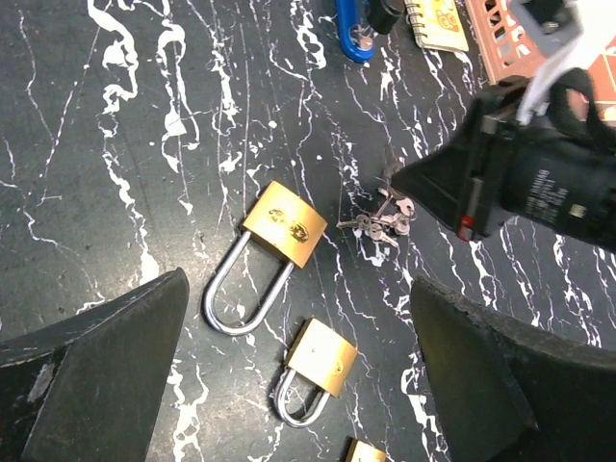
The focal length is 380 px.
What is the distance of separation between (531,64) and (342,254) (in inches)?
13.06

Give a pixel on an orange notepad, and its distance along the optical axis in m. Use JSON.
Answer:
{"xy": [435, 17], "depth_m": 0.429}

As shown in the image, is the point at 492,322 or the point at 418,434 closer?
the point at 492,322

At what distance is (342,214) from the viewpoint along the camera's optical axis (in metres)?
0.329

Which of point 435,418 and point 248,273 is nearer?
point 248,273

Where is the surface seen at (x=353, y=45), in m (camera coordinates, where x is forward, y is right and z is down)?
(0.364, 0.051, -0.182)

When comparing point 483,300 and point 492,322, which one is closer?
point 492,322

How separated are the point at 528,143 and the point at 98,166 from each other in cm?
26.8

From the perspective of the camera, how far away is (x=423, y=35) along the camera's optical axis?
1.364ft

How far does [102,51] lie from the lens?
26.2 centimetres

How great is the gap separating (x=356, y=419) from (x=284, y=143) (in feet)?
0.753

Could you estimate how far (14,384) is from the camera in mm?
61

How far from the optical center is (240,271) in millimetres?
277

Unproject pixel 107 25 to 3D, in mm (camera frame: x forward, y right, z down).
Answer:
(267, -139, -149)

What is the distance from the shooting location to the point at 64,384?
7.4 centimetres

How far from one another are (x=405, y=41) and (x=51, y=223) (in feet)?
1.266

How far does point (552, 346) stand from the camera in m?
0.076

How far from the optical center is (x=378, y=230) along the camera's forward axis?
0.341m
